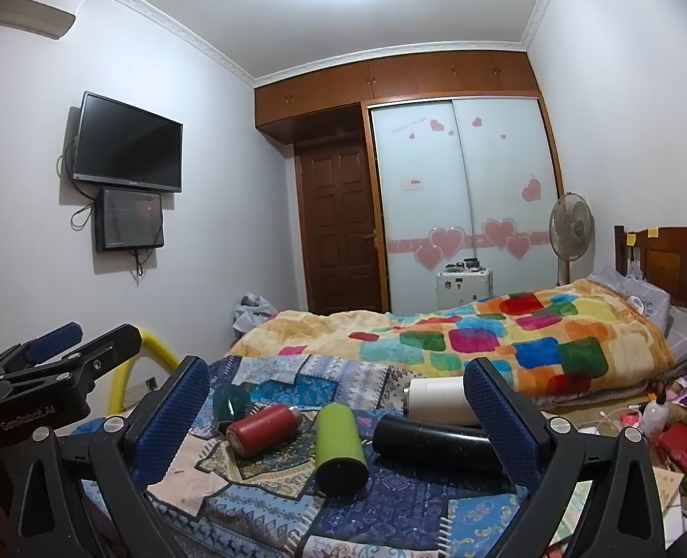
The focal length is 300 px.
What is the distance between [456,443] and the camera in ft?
1.040

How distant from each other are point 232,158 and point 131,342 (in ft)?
7.750

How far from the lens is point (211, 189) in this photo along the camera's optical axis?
1908mm

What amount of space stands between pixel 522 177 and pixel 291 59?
2.164 metres

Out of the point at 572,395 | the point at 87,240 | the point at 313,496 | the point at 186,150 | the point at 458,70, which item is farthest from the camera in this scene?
the point at 458,70

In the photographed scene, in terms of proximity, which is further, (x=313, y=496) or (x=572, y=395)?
(x=572, y=395)

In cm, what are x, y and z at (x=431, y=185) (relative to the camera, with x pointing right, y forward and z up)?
(67.9, 221.0, 71.9)

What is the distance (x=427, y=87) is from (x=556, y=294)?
1918 millimetres

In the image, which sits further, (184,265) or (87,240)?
(184,265)

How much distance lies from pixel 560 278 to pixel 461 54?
78.25 inches

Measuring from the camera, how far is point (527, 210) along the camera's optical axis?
1.998 meters

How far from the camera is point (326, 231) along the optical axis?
122.65 inches

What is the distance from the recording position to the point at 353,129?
2.803 meters

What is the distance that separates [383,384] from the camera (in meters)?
0.730

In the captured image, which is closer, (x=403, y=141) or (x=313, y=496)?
(x=313, y=496)

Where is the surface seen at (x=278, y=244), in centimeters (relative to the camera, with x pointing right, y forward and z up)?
(-62.5, 288.0, 33.7)

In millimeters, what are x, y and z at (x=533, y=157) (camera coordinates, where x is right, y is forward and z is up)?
(1505, 1922, 951)

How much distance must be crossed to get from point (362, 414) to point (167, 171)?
1568mm

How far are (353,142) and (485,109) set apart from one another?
1.400m

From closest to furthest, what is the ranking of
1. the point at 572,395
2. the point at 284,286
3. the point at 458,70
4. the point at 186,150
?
the point at 572,395, the point at 186,150, the point at 458,70, the point at 284,286

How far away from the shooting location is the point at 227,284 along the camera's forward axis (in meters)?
2.059

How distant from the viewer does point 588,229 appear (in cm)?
145.2

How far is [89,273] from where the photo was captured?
100.2cm
